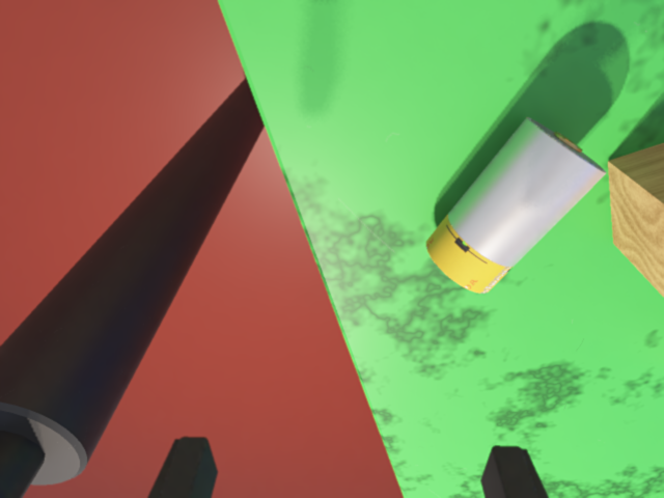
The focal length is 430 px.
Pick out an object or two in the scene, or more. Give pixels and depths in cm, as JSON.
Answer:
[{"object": "battery", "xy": [512, 205], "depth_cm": 15.0}]

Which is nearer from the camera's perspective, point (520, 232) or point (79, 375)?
point (520, 232)

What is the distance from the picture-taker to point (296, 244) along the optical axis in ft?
4.26

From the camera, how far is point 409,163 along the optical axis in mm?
175

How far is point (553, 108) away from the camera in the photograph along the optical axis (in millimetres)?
161

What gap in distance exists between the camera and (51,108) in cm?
109.4

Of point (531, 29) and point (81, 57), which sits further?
point (81, 57)

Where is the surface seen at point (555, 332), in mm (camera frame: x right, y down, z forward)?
(117, 44, 224)

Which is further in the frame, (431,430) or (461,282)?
(431,430)

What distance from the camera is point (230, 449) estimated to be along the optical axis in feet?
6.32

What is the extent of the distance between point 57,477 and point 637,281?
365 millimetres

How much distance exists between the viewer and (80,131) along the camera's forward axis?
112.5 cm

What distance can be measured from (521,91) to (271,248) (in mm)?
1182

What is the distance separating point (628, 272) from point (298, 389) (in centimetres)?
159.5

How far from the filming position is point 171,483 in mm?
101

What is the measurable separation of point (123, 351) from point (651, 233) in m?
0.33

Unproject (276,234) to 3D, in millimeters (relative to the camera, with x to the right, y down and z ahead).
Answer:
(-166, -42, 1282)

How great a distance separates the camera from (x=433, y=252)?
0.17 metres
